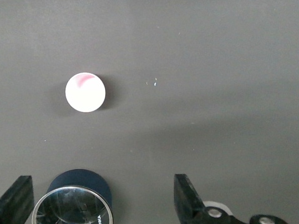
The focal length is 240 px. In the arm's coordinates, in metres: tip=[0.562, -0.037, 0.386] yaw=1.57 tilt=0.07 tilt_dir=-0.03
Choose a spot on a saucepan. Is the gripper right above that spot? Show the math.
Saucepan: pixel (79, 215)
Spot straight below the gripper: (115, 99)
Gap right in the picture ~ -0.083 m
Gap up in the picture ~ -0.244 m
Picture right, in the arm's axes = (cos(yaw), sin(yaw)) = (cos(1.57), sin(1.57)) = (0.001, 1.000)
Picture up, in the arm's axes = (-sin(yaw), cos(yaw)) = (-1.000, 0.001)
Move = gap right * picture right + gap up * picture up = -0.083 * (0.001, 1.000) + (-0.244) * (-1.000, 0.001) = (0.244, -0.083) m
Target = tip + move = (0.562, -0.037) + (0.244, -0.083) = (0.806, -0.120) m
Length of the move = sqrt(0.244**2 + (-0.083)**2) = 0.258 m
Lined up (within 0.02 m)? 0.258 >= 0.02, so no
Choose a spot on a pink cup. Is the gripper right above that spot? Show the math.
Pink cup: pixel (84, 92)
Spot straight below the gripper: (115, 99)
Gap right in the picture ~ -0.057 m
Gap up in the picture ~ 0.027 m
Picture right, in the arm's axes = (cos(yaw), sin(yaw)) = (cos(1.57), sin(1.57)) = (0.001, 1.000)
Picture up, in the arm's axes = (-sin(yaw), cos(yaw)) = (-1.000, 0.001)
Move = gap right * picture right + gap up * picture up = -0.057 * (0.001, 1.000) + 0.027 * (-1.000, 0.001) = (-0.027, -0.057) m
Target = tip + move = (0.562, -0.037) + (-0.027, -0.057) = (0.535, -0.094) m
Length of the move = sqrt((-0.027)**2 + (-0.057)**2) = 0.063 m
Lined up (within 0.02 m)? 0.063 >= 0.02, so no
